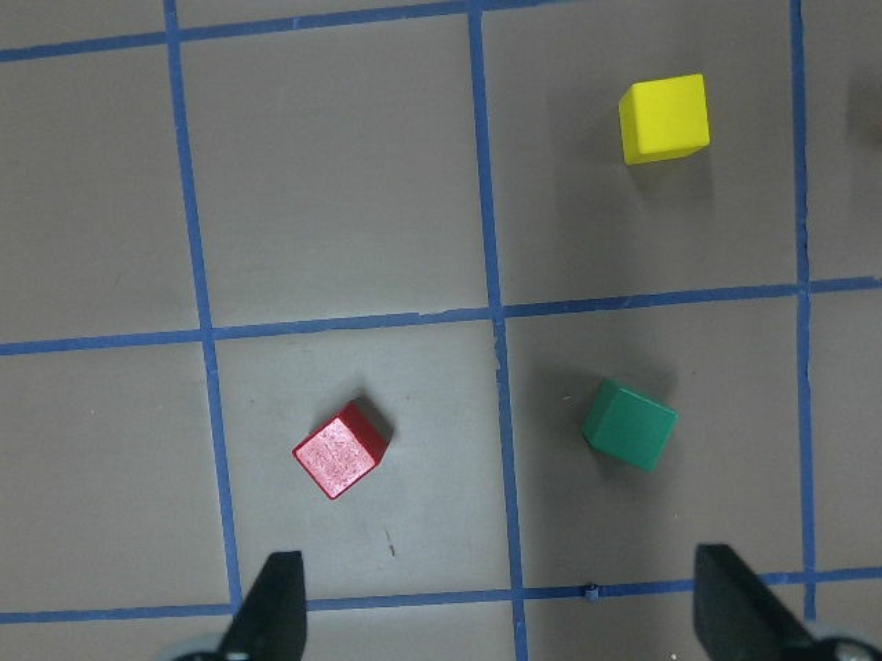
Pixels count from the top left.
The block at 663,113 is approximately 5.9 centimeters in width.
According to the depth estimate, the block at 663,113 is 44.5 centimeters from the camera.
